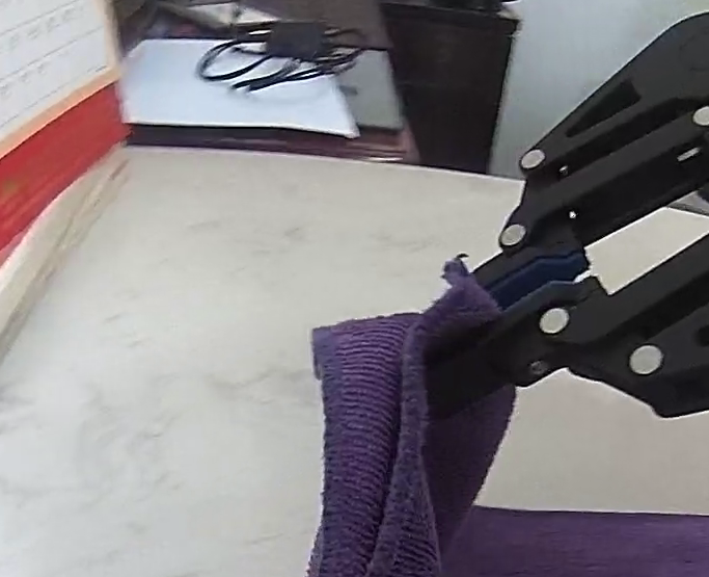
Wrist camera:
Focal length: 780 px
[request] Which one is more distant from the lens: the surface at (183, 152) or the surface at (609, 51)?
[reply] the surface at (609, 51)
[request] Which one is closer to the lens, the surface at (550, 265) or the surface at (25, 85), in this image?
[reply] the surface at (550, 265)
[request] What's the camera depth reading for the surface at (419, 350)? (in centimeters)
[reply] roughly 17.3 centimetres
[request] The surface at (235, 366) — depth? (in centimeters)
[reply] roughly 36.2 centimetres
[request] distance camera the surface at (574, 98)
(in centimeters)
[reply] roughly 196.9 centimetres
